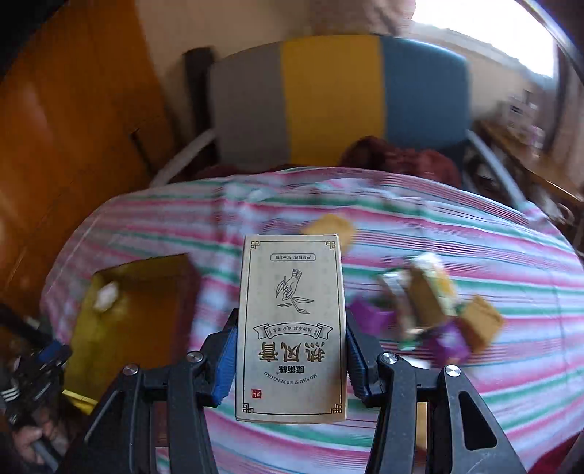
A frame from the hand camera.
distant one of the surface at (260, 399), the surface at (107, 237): The surface at (107, 237).
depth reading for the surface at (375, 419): 19.7 cm.
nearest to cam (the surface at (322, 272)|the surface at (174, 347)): The surface at (322, 272).
